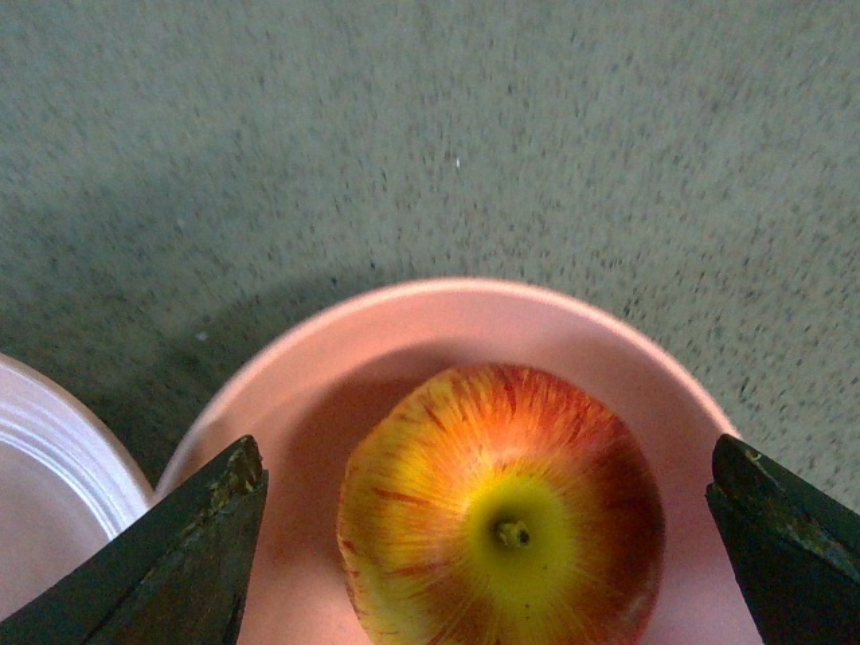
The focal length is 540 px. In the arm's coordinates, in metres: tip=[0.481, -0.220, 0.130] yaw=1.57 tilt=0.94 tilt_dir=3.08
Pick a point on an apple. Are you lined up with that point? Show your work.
Apple: pixel (500, 518)
Where the gripper would land if lowered straight down: (474, 445)
Error right in the image ≈ 0.005 m
Error up in the image ≈ -0.013 m
Image right, in the arm's axes = (cos(yaw), sin(yaw)) = (cos(1.57), sin(1.57)) = (0.001, 1.000)
Image up, in the arm's axes = (-sin(yaw), cos(yaw)) = (-1.000, 0.001)
Move = error right × image right + error up × image up = 0.005 × (0.001, 1.000) + (-0.013) × (-1.000, 0.001) = (0.013, 0.005) m
New position = tip + move = (0.481, -0.220) + (0.013, 0.005) = (0.494, -0.215) m
Distance to move = √(0.013² + 0.005²) = 0.014 m
Lined up (within 0.02 m)? 0.014 < 0.02, so yes
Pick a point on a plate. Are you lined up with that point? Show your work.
Plate: pixel (40, 484)
Where the gripper would land if lowered straight down: (474, 445)
Error right in the image ≈ -0.107 m
Error up in the image ≈ -0.003 m
Image right, in the arm's axes = (cos(yaw), sin(yaw)) = (cos(1.57), sin(1.57)) = (0.001, 1.000)
Image up, in the arm's axes = (-sin(yaw), cos(yaw)) = (-1.000, 0.001)
Move = error right × image right + error up × image up = -0.107 × (0.001, 1.000) + (-0.003) × (-1.000, 0.001) = (0.003, -0.107) m
New position = tip + move = (0.481, -0.220) + (0.003, -0.107) = (0.484, -0.327) m
Distance to move = √(0.003² + (-0.107)²) = 0.107 m
Lined up (within 0.02 m)? 0.107 ≥ 0.02, so no
